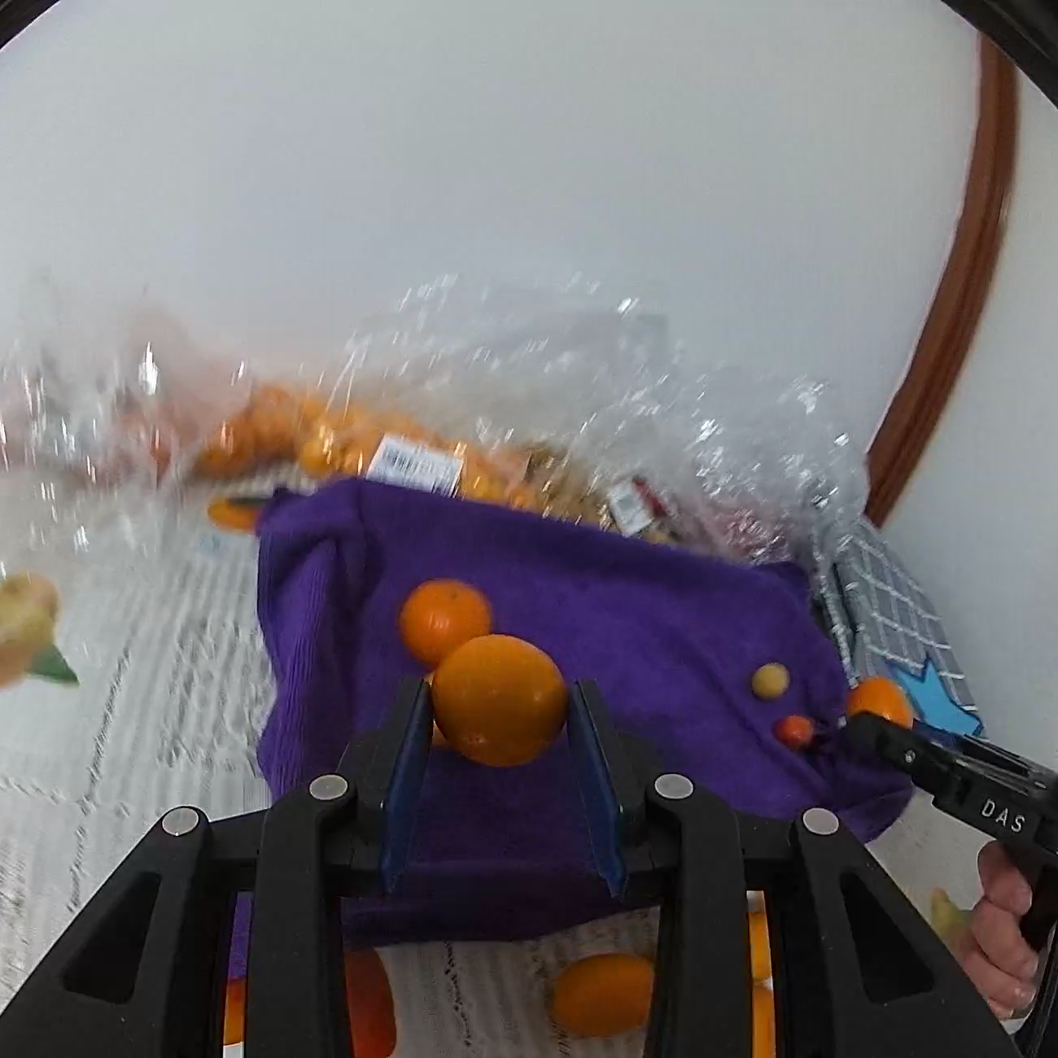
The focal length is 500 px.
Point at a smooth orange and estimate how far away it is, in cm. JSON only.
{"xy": [500, 692], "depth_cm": 11.6}
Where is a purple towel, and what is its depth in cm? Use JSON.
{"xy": [671, 633], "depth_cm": 29.5}
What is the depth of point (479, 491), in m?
0.316
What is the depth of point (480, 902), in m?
0.120
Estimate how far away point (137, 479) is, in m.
0.205
